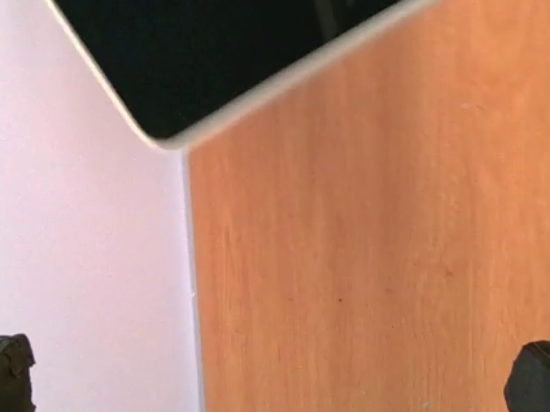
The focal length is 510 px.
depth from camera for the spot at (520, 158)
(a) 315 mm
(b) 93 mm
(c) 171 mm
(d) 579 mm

a

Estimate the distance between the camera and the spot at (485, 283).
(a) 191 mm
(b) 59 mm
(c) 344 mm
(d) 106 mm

c

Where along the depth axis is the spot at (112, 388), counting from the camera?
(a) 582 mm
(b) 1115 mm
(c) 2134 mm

a

